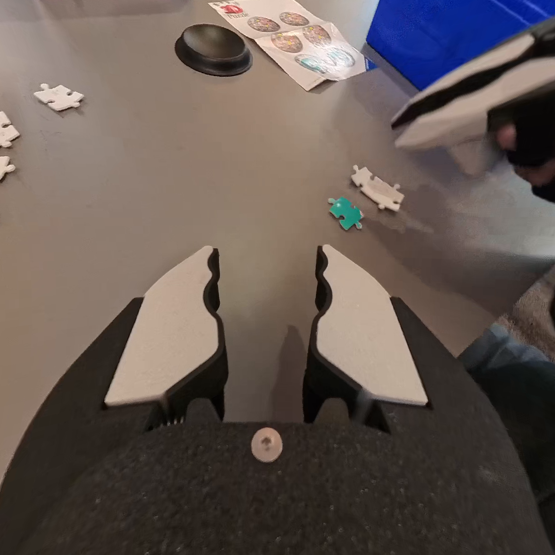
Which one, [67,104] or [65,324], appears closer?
[65,324]

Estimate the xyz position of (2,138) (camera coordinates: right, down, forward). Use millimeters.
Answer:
(-218, -111, 193)

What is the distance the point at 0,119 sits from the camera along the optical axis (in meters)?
0.198

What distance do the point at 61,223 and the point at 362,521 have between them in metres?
0.232

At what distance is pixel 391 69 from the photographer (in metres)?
0.366

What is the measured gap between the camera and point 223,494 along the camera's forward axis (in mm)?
44

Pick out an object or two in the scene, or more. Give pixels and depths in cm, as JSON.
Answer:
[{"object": "metal screw", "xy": [266, 445], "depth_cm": 5.3}, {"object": "bench", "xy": [150, 166], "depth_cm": 21.5}, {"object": "stand", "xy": [213, 48], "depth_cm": 28.0}, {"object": "leaflet", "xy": [299, 39], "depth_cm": 34.4}]

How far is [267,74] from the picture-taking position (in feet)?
0.990

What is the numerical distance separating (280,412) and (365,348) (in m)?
0.112

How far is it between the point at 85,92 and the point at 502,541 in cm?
36.1

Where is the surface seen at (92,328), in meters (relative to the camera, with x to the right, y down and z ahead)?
(-0.116, 0.032, 0.158)

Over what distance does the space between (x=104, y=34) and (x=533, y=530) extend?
45.2 centimetres

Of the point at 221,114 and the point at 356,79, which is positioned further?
the point at 356,79

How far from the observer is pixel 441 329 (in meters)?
0.211

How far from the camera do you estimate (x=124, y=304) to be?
16.8cm

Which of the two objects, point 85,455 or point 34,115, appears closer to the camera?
point 85,455

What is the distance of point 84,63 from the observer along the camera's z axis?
0.808 feet

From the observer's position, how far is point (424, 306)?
216mm
